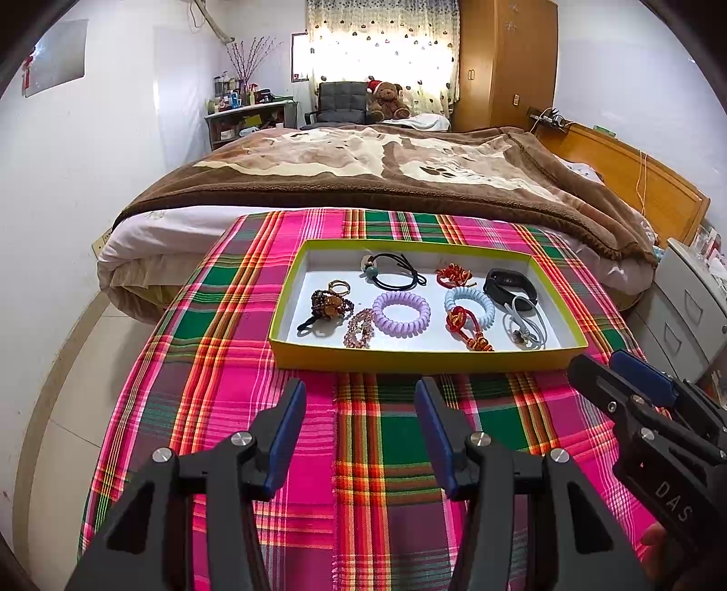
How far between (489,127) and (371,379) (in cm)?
206.7

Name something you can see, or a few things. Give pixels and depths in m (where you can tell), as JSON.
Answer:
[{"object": "loose white cord", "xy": [528, 328]}, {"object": "purple coil band", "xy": [402, 314]}, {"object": "pale blue coil band", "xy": [470, 306]}, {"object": "yellow-rimmed tray", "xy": [422, 360], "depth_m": 0.199}, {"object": "black wristband", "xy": [508, 288]}, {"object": "plaid cloth", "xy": [218, 364], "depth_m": 0.216}]

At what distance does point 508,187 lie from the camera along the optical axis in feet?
2.536

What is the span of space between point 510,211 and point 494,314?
0.405 m

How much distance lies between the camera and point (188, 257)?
0.526 metres

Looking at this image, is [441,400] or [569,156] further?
[569,156]

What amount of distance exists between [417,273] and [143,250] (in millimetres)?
605

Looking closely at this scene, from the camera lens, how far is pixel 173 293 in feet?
1.874

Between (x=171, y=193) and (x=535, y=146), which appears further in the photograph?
(x=535, y=146)

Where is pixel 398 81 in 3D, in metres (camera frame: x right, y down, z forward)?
(0.358, -2.116, 1.885)

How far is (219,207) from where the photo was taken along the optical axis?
528 millimetres

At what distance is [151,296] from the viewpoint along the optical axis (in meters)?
0.566

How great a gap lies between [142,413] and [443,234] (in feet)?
1.380

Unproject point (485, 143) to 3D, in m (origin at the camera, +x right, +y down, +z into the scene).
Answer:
(0.761, -1.020, 1.332)

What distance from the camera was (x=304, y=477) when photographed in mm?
157

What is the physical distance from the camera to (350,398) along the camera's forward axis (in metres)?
0.201

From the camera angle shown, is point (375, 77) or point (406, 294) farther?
point (375, 77)

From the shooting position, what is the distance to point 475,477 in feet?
0.210
